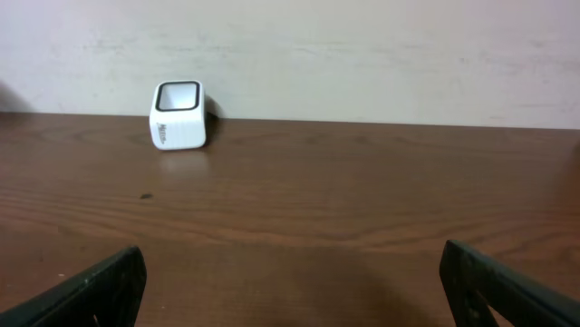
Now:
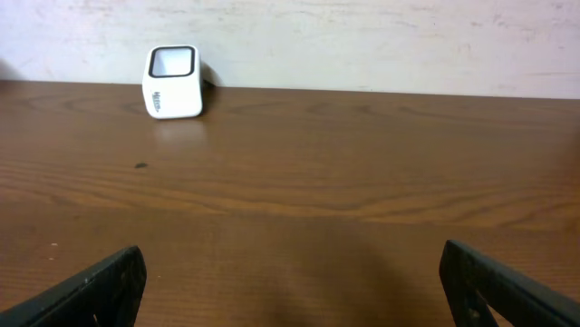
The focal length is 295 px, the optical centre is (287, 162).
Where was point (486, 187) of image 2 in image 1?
[480, 216]
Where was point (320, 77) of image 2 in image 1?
[319, 109]
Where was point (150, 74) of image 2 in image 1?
[157, 108]
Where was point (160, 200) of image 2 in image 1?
[165, 230]
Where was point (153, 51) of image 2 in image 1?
[160, 86]
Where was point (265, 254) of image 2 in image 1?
[267, 285]
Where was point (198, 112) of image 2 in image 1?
[202, 143]
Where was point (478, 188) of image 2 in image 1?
[473, 217]
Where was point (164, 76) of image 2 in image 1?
[170, 110]
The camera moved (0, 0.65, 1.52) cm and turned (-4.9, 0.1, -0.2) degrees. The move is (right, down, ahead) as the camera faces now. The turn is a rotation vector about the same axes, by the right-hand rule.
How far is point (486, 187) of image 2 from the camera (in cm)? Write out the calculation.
In image 1: (480, 216)
Lens distortion: small
With the camera's turn undone = (480, 216) rotated by (4.9, -0.1, 0.2) degrees = (477, 191)
Shift in x = 477 − 486 = -9 px, too small to triangulate
Estimated depth ≈ 34.7 cm
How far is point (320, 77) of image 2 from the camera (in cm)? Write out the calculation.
In image 1: (319, 109)
Lens distortion: small
With the camera's turn undone = (319, 109) rotated by (4.9, -0.1, 0.2) degrees = (319, 83)
Shift in y = 83 − 77 = 6 px, too small to triangulate
Estimated depth ≈ 55.5 cm
